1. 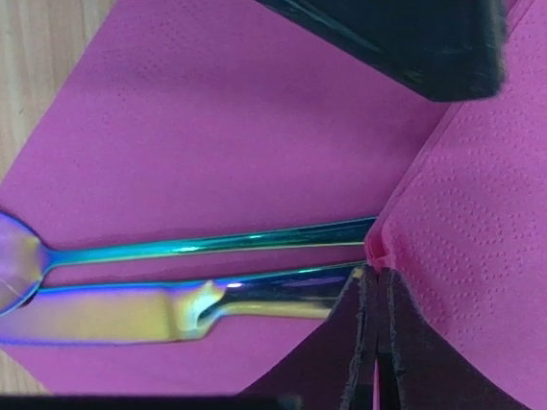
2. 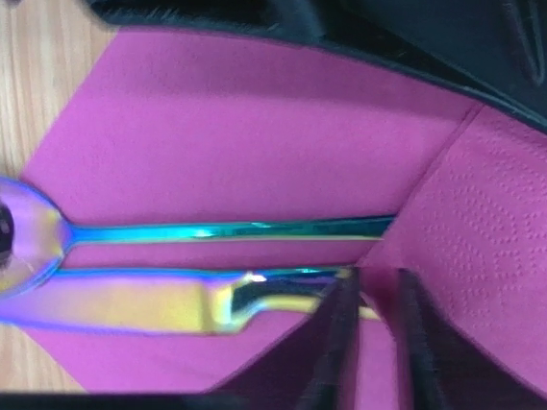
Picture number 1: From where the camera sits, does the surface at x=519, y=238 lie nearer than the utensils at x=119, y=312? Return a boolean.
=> True
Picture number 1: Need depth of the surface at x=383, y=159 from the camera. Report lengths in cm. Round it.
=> 17 cm.
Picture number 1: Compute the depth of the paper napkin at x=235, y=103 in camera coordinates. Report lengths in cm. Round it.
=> 19 cm.
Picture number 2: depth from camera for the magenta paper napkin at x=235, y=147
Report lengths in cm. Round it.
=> 18 cm.
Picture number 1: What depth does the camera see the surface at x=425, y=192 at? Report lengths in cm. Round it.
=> 16 cm.
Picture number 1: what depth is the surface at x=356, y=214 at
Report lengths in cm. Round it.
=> 18 cm.
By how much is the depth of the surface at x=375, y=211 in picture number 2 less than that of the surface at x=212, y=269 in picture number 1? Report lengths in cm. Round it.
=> 3 cm.
